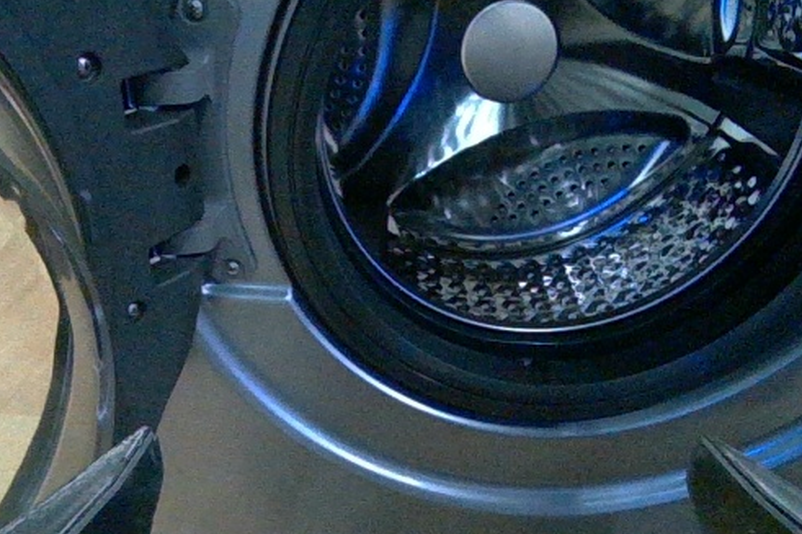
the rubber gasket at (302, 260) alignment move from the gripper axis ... Left: 4.5 cm, down: 10.1 cm.
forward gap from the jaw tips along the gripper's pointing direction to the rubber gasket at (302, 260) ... 31.5 cm.
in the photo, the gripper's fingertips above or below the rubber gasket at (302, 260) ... Below.
